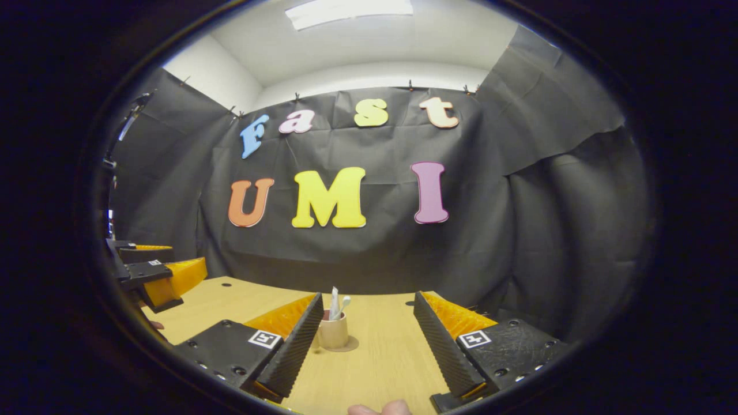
what depth is the white toothpaste tube at x=334, y=302 at
Give it in meters.
Approximately 0.35 m

what depth is the round brown coaster at x=353, y=342 at
Give it in meters.
Approximately 0.36 m

what depth is the spot at pixel x=335, y=196 at
Give it in meters.
Approximately 0.85 m

what depth is the spot at pixel x=356, y=223 at
Give it in meters.
Approximately 0.81 m

